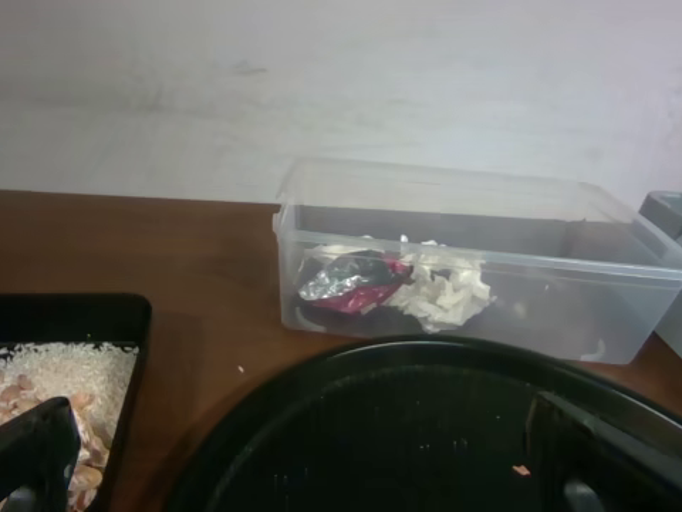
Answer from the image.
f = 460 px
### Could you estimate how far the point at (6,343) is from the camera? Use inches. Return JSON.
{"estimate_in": 13.0}

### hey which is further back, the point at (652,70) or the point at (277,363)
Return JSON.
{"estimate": "point at (652,70)"}

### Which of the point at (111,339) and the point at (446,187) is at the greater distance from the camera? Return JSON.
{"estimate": "point at (446,187)"}

